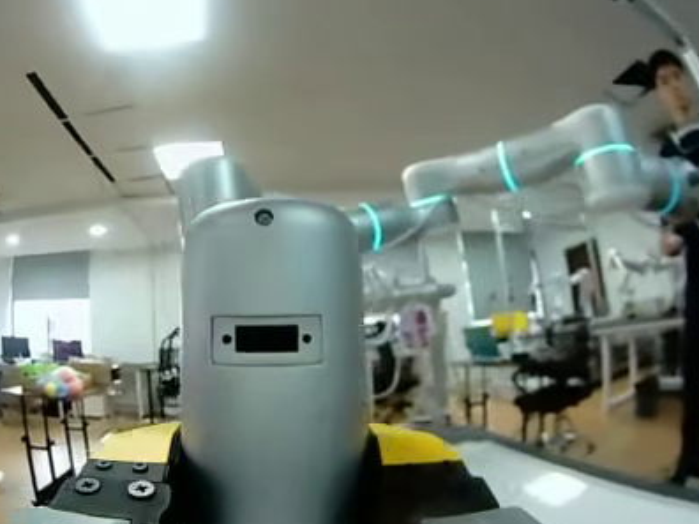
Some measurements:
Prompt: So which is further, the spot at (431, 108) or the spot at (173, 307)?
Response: The spot at (173, 307).

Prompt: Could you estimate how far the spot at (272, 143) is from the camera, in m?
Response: 3.10 m.

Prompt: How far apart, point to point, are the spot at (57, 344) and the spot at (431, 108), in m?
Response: 5.15 m.

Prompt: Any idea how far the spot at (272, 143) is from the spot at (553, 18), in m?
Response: 2.50 m.

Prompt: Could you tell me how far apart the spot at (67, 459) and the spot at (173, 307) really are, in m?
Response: 2.94 m.

